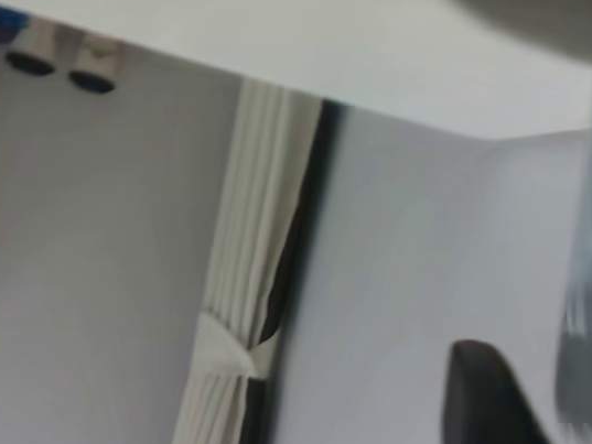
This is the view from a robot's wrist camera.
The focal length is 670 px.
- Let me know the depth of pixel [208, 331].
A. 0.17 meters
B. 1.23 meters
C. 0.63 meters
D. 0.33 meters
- B. 1.23 meters
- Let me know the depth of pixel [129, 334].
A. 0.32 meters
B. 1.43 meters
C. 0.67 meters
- B. 1.43 meters
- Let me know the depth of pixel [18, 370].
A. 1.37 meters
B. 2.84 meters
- A. 1.37 meters
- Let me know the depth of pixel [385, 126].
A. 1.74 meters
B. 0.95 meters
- B. 0.95 meters
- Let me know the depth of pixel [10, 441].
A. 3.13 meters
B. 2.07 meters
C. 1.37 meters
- C. 1.37 meters
